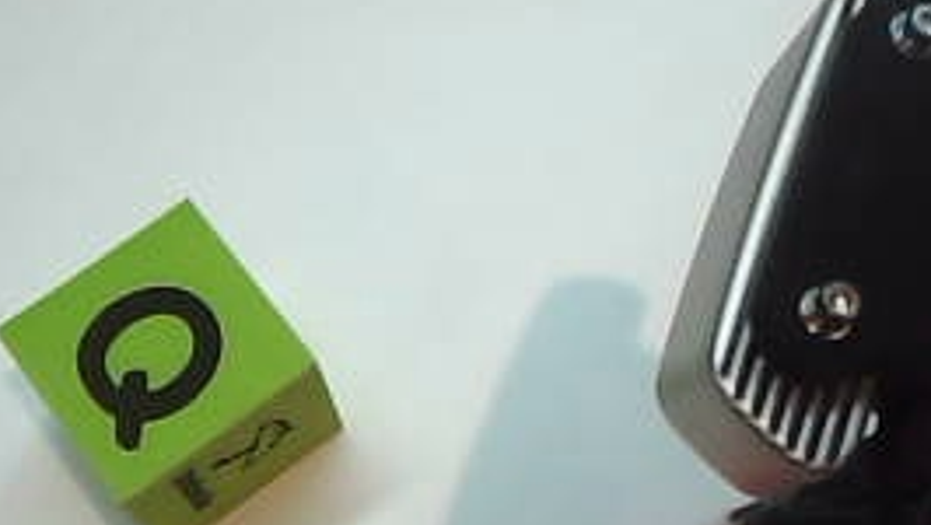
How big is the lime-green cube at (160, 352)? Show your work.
True size ≈ 6.6 cm
Edge pixels: (95, 259), (255, 489)
Apparent size = √((255 - 95)² + (489 - 259)²) = 280 px
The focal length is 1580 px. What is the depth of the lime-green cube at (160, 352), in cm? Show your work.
Distance from the camera = focal length · true size / apparent size = 1580 · 6.6 / 280 = 37.2 cm
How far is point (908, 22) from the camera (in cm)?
21.3
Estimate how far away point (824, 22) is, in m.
0.21
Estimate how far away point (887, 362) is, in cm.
19.8
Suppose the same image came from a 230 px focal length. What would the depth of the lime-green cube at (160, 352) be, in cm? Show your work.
Distance from the camera = focal length · true size / apparent size = 230 · 6.6 / 280 = 5.4 cm
